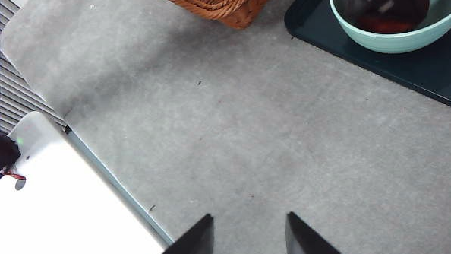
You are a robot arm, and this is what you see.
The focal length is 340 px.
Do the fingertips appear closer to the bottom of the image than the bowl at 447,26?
Yes
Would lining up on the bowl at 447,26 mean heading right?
Yes
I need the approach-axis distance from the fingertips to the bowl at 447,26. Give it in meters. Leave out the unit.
0.187
